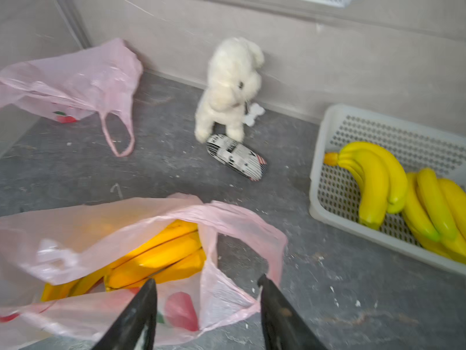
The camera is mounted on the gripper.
the yellow banana located at (170,252) left/right of gripper:
left
the yellow banana located at (170,252) offset from the fingertips along pointing direction (centimeters):
19
